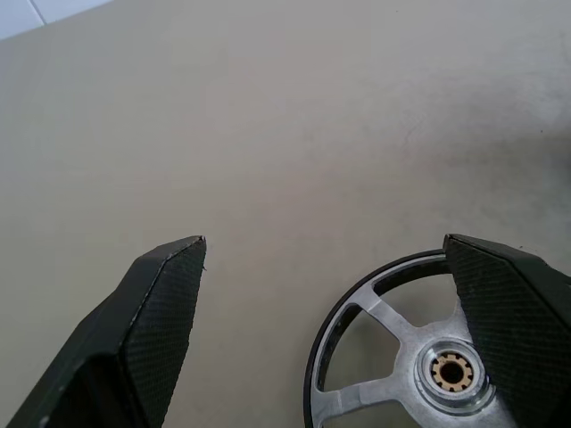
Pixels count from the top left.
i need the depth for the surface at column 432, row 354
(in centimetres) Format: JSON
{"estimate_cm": 9.7}

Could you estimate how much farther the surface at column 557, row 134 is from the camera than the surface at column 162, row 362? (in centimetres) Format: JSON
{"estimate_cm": 10.3}

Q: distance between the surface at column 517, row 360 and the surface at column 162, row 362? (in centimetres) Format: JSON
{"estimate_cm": 7.2}

